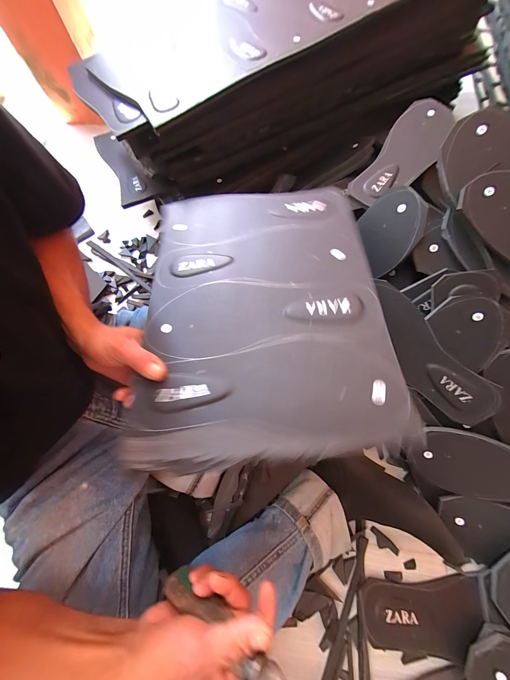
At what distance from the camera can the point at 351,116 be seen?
1.818 feet

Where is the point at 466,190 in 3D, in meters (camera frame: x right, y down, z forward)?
(0.280, -0.197, 0.332)

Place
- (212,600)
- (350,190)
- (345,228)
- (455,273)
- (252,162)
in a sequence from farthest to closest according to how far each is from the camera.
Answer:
(252,162)
(350,190)
(455,273)
(345,228)
(212,600)

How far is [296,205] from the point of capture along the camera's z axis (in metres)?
0.354

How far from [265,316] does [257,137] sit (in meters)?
0.442

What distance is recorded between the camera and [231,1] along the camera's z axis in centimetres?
50.5

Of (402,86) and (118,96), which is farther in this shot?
(402,86)

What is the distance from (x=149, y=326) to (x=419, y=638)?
0.569 m

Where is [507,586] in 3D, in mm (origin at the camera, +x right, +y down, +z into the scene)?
(362, 353, 361)

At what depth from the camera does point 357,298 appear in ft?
0.898

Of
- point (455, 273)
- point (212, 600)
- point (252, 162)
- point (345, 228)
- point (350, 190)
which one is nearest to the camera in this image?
point (212, 600)

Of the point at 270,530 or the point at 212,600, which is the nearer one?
the point at 212,600

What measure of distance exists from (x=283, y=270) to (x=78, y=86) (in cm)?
53.1

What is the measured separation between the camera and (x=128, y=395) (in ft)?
0.870

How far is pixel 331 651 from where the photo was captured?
1.224ft

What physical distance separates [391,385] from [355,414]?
4.2 cm

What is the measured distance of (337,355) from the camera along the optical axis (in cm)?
24.3

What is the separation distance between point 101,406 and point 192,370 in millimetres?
183

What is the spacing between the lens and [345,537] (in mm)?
385

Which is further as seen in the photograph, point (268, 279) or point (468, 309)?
point (468, 309)

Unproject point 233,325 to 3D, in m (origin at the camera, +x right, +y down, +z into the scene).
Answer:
(-0.024, -0.016, 0.282)

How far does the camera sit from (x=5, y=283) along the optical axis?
253 mm

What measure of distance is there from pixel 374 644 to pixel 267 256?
561 mm
